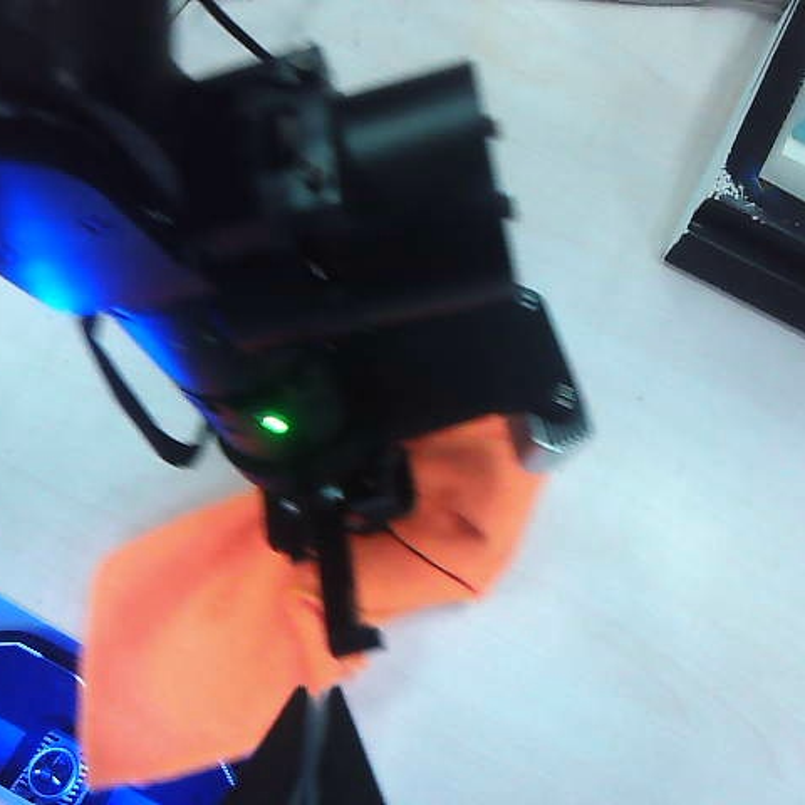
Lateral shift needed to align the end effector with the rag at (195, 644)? Left 81 mm
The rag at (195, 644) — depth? About 344 mm
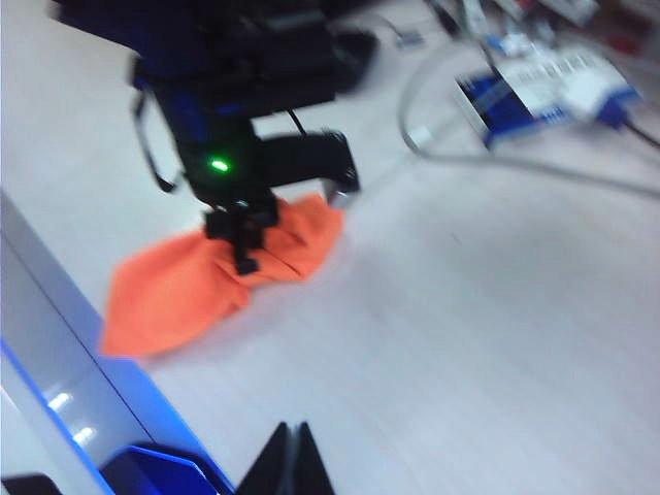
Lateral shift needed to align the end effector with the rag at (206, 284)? Left 109 mm
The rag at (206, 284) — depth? About 408 mm
